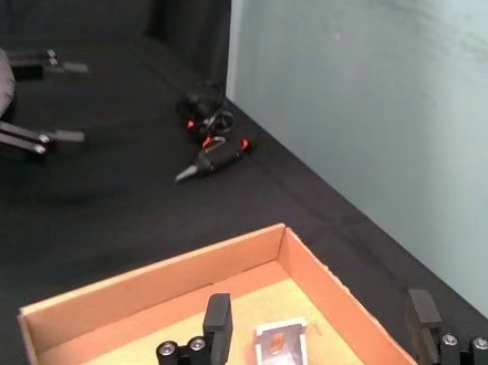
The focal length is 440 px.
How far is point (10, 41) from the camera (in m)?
0.726
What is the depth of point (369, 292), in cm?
38.7
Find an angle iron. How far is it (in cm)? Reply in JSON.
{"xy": [281, 351], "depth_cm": 30.1}
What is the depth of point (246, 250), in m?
0.362
